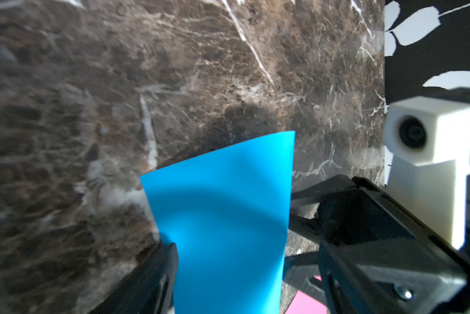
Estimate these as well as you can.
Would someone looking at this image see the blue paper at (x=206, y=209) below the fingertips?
No.
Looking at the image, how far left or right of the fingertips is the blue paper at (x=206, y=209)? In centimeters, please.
Close to 2.3 cm left.
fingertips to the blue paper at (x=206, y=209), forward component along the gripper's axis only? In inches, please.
The blue paper at (x=206, y=209) is 0.5 in ahead.
